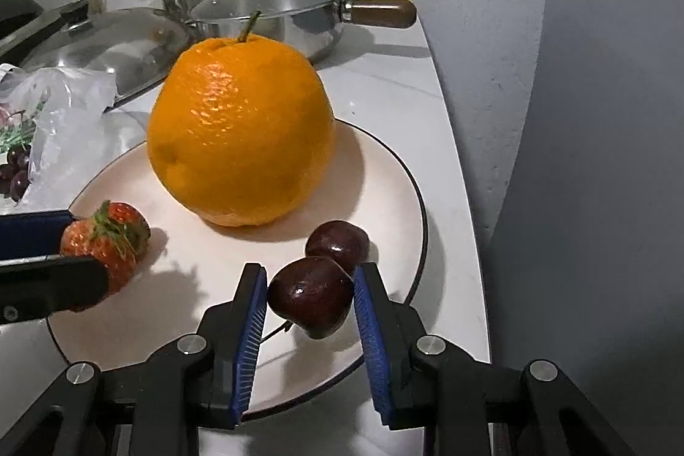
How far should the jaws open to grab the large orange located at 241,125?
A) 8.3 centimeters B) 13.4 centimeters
A

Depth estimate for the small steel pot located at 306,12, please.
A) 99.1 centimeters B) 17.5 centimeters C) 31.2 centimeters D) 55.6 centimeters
C

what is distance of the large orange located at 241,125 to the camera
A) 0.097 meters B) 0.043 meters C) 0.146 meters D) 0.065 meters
C

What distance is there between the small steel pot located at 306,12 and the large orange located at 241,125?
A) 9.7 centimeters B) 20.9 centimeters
B

